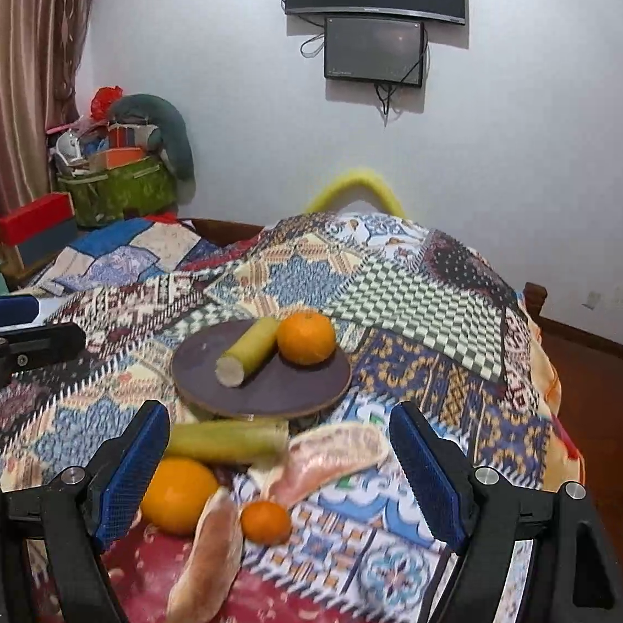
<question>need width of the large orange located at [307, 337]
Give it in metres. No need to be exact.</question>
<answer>about 0.06 metres</answer>
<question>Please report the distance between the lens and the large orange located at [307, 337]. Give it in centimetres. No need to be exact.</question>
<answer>about 36 centimetres</answer>
